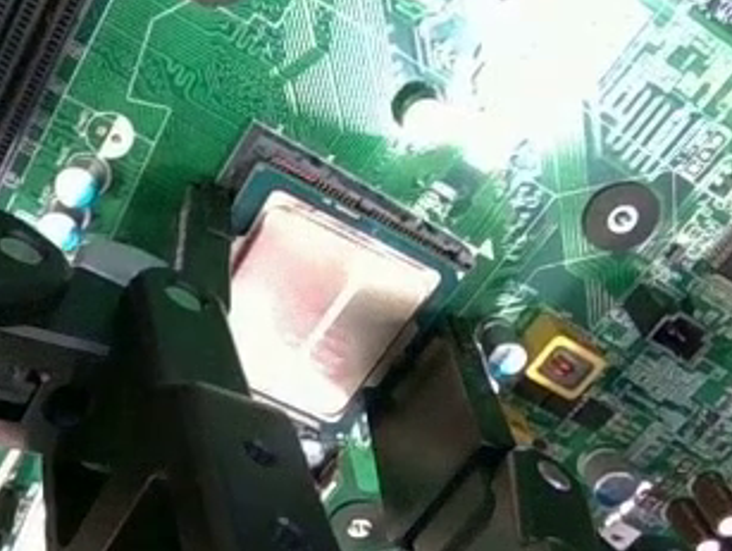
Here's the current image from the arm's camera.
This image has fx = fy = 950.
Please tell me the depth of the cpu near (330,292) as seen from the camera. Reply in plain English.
The depth of the cpu near (330,292) is 14.7 cm.
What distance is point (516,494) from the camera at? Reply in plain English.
The range from the camera to point (516,494) is 11.7 cm.
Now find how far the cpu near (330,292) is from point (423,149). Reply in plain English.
The real-world distance between point (423,149) and the cpu near (330,292) is approximately 2.6 cm.
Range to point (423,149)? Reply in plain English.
Point (423,149) lies at roughly 14.9 cm from the camera.
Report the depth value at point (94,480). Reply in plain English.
The z-distance from the camera to point (94,480) is 10.3 cm.
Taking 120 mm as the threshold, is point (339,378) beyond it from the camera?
yes
